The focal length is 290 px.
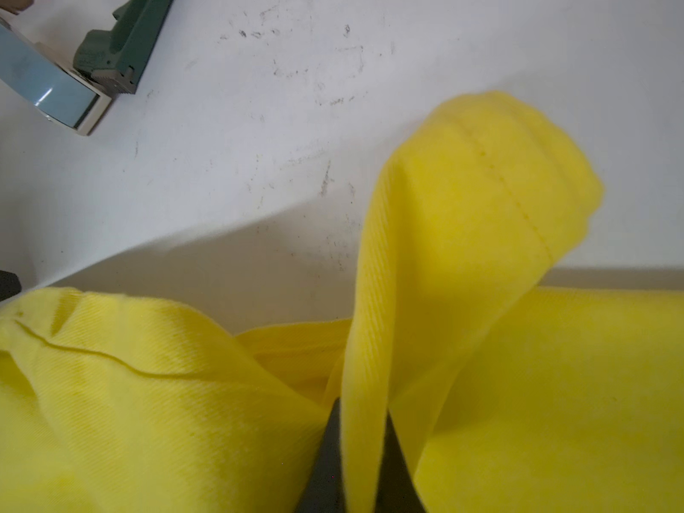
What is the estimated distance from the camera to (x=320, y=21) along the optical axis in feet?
0.695

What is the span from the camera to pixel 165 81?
251 millimetres

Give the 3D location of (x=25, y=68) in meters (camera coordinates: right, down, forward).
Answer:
(-0.241, -0.133, 0.225)

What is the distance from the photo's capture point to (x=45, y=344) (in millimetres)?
148

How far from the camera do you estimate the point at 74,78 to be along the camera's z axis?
0.232m

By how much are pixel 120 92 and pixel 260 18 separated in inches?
5.49

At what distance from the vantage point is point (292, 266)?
0.174 meters

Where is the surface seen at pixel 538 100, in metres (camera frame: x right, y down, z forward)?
(0.106, -0.079, 0.150)

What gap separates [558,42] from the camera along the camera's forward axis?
0.155 metres

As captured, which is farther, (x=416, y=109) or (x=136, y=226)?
(x=136, y=226)

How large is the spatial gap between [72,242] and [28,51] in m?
0.138

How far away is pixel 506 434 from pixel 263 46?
0.279 metres

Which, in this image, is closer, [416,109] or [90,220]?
[416,109]

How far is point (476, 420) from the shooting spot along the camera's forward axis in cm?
12.6

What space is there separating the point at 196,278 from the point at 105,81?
0.628 ft

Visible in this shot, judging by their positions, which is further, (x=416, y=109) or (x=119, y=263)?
(x=119, y=263)

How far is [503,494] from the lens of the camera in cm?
11.8
